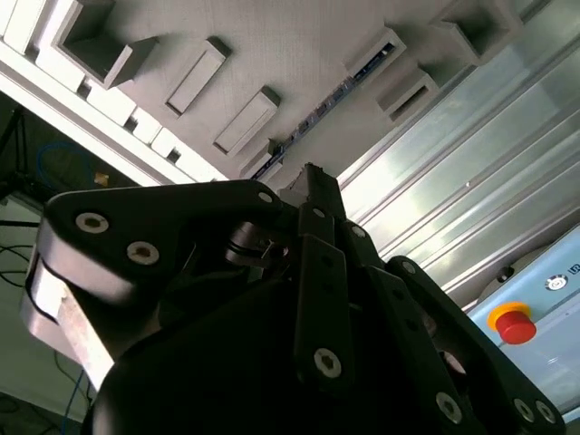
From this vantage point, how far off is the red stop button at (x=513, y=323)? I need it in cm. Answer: That's 29.9 centimeters.
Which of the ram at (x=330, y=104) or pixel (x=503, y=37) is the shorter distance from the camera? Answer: Pixel (x=503, y=37) is closer to the camera.
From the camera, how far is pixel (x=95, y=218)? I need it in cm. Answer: It's roughly 7.8 centimeters from the lens.
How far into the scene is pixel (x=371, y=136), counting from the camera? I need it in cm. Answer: Approximately 26.9 centimeters.
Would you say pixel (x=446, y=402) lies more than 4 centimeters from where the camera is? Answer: Yes
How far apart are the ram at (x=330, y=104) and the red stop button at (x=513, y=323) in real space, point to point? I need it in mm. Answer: About 238 millimeters.
